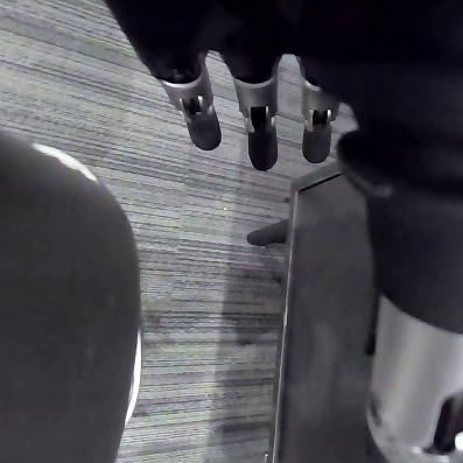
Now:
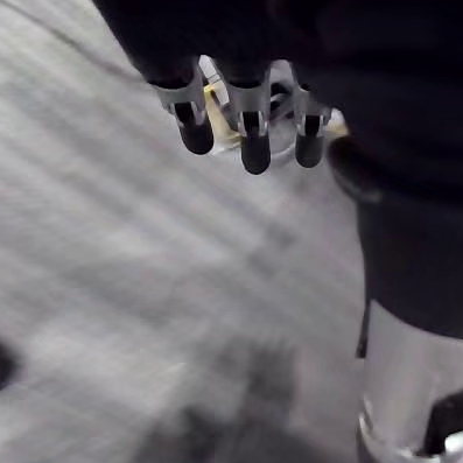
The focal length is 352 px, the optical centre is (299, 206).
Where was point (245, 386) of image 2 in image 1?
[253, 255]
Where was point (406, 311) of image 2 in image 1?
on the gripper
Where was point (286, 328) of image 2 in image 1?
[276, 199]
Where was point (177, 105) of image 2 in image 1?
on the gripper
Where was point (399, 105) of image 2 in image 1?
on the gripper
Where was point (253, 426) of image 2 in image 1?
[270, 285]
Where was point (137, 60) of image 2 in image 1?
on the gripper
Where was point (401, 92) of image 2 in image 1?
on the gripper
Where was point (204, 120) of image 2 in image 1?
on the gripper
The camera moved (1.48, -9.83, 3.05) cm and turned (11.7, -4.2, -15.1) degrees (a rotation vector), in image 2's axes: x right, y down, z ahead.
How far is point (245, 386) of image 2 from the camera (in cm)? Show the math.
Match in image 1: (253, 255)
Lens distortion: small
Corrected for the turn = (253, 255) rotated by (-11.7, 4.2, 15.1) degrees = (256, 319)
Shift in y = 319 − 386 = -67 px
Pixels from centre = 319 − 206 = 113 px
Depth = (focal length × move down − pixels from centre × move ahead) ÷ shift = (352 × (-9.83) − 113 × 3.05) ÷ (-67) = (-3460.16 − 344.65) ÷ (-67) = -3804.81 ÷ (-67) = 56.8 cm
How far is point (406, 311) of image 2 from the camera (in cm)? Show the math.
Match in image 1: it moves with the camera, so can't triangulate
Depth by eye ≈ 10.6 cm
